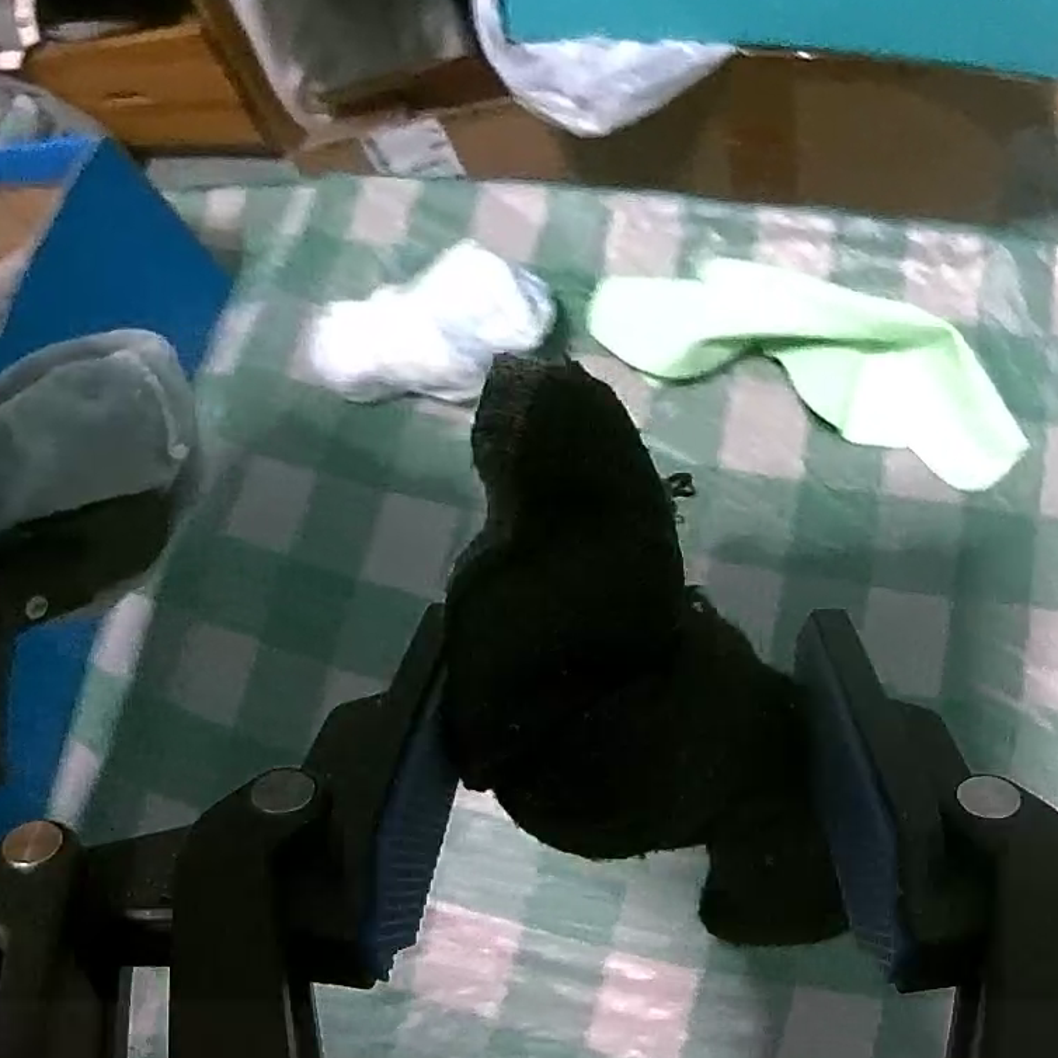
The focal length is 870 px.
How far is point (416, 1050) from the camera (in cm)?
22.4
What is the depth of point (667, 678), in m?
0.100
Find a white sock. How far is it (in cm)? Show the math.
Pixel: (435, 330)
Endpoints: (406, 282), (460, 404)
Apparent span = √((460 - 406)² + (404 - 282)²) = 133 px
Physical span ≈ 5.0 cm
Distance from the camera = focal length × physical span / apparent span = 870 × 5.0 / 133 = 32.7 cm
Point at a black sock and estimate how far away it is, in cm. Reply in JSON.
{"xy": [590, 604], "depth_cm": 9.7}
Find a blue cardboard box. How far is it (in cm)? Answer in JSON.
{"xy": [112, 267], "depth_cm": 29.9}
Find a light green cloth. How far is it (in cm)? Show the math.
Pixel: (814, 351)
Endpoints: (608, 278), (1021, 429)
Apparent span = √((1021 - 608)² + (429 - 278)²) = 440 px
Physical span ≈ 16.5 cm
Distance from the camera = focal length × physical span / apparent span = 870 × 16.5 / 440 = 32.6 cm
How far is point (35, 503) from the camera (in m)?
0.132
